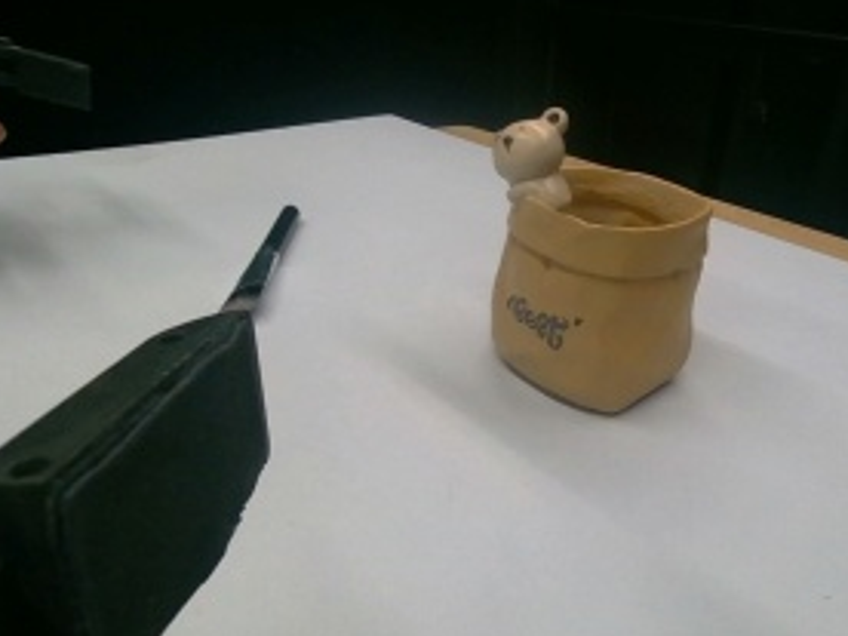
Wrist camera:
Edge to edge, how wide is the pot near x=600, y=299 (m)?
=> 0.078 metres.
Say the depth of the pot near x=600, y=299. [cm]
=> 23.9 centimetres.
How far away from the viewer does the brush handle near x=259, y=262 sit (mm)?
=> 347 millimetres.
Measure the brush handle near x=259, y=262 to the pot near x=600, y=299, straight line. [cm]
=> 19.8 centimetres.
